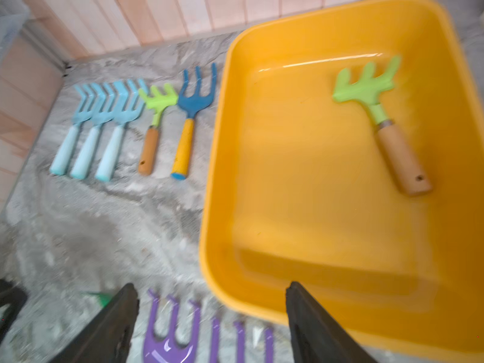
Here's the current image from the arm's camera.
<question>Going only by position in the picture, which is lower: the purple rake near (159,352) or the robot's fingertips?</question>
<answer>In the picture, the purple rake near (159,352) appears lower than the robot's fingertips.</answer>
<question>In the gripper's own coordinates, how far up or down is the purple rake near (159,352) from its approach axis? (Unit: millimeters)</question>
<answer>It's 215 mm down.</answer>
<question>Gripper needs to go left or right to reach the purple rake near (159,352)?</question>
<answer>Going by the photo, left.</answer>
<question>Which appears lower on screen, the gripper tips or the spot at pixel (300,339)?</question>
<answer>The spot at pixel (300,339) is lower in the image.</answer>
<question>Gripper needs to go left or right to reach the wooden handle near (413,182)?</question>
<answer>Going by the photo, right.</answer>
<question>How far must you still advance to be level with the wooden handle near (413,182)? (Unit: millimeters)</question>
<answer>135 mm more.</answer>
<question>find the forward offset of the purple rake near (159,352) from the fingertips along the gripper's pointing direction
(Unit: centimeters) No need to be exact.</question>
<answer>8 cm or so.</answer>
